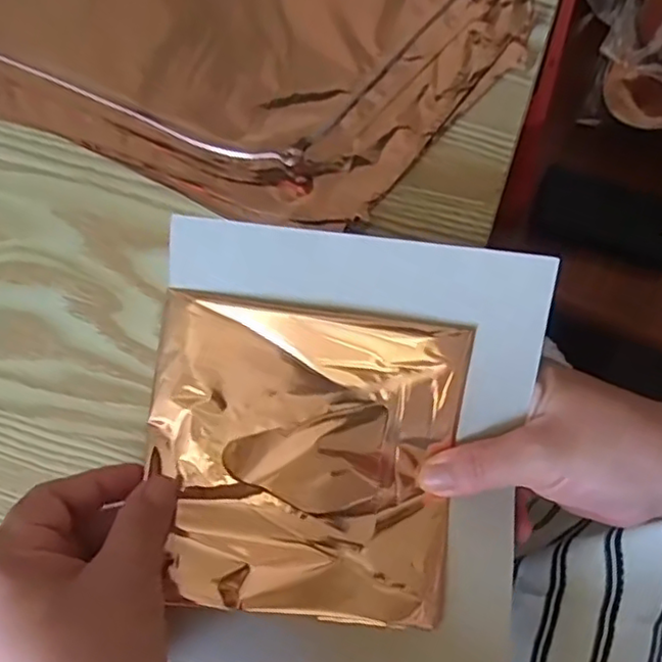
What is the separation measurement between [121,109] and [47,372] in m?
0.154

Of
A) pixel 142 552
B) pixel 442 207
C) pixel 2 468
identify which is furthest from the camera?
pixel 442 207

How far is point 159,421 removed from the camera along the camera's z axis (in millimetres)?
291

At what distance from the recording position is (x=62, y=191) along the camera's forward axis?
1.242 feet

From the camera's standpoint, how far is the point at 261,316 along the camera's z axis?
292 mm

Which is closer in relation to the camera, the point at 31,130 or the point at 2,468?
the point at 2,468

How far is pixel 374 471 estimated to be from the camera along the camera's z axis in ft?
0.956

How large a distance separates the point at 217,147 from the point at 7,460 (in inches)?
7.72

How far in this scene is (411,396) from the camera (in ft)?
0.947

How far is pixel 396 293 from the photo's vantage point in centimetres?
29.3

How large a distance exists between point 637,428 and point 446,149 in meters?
0.190

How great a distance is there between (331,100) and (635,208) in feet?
1.532

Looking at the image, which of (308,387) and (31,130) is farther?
(31,130)

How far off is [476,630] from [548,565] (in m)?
0.078

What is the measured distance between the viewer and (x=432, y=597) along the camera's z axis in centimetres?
27.1

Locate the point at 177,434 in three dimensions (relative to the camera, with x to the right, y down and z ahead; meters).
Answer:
(-0.067, 0.048, 0.289)

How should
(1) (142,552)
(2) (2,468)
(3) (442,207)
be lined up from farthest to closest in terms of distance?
(3) (442,207) > (2) (2,468) > (1) (142,552)

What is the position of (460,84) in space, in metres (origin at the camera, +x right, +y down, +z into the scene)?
(0.073, -0.133, 0.394)

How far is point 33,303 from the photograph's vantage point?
1.154 ft

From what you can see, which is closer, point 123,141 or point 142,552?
point 142,552

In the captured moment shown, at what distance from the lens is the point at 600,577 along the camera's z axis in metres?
0.301

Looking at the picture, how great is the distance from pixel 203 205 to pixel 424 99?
0.444 ft

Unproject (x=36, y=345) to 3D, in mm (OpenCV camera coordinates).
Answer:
(-148, 11, 343)
